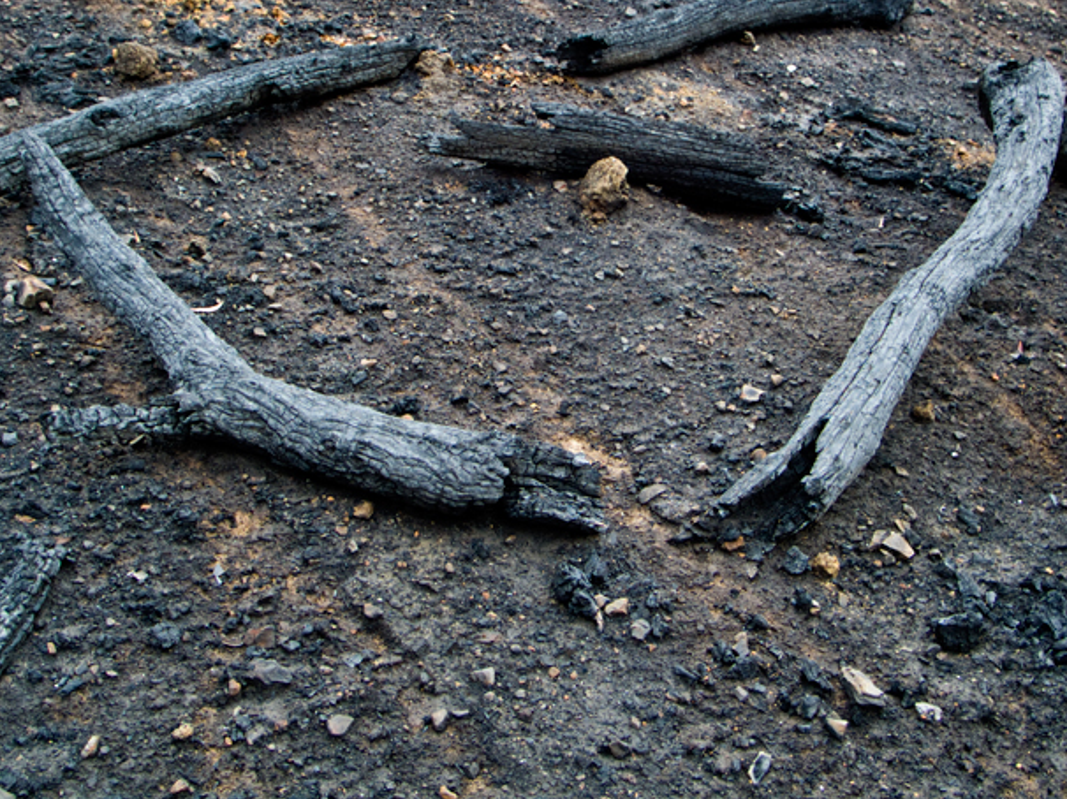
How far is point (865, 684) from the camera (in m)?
2.664
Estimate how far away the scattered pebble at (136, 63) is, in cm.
505.9
